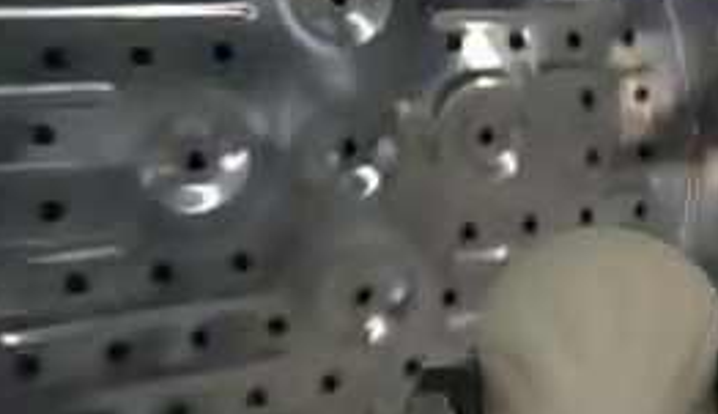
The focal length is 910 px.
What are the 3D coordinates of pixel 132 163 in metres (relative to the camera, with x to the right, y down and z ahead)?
(-0.068, -0.014, 0.306)

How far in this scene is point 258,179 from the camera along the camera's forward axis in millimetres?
316

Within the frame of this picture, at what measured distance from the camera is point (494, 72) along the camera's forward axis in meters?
0.335

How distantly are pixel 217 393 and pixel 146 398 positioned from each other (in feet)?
0.071

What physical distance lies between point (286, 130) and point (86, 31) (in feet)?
0.221

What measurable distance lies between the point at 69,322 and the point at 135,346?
0.068 feet

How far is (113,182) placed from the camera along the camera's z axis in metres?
0.305

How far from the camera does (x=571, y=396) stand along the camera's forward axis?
0.217 meters

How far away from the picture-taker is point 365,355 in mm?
327

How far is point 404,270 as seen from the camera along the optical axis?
32.9 cm

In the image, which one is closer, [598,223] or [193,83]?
[193,83]

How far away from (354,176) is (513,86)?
0.069m

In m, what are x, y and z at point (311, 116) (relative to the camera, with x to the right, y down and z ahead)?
(-0.015, -0.031, 0.320)

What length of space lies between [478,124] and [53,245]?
0.475ft

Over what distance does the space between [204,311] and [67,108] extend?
0.249ft

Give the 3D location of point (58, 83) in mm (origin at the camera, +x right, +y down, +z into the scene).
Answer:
(-89, -38, 300)

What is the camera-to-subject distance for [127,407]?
0.309 m

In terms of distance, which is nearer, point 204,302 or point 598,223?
point 204,302

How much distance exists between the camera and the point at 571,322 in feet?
0.736

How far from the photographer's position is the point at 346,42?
32.2 centimetres
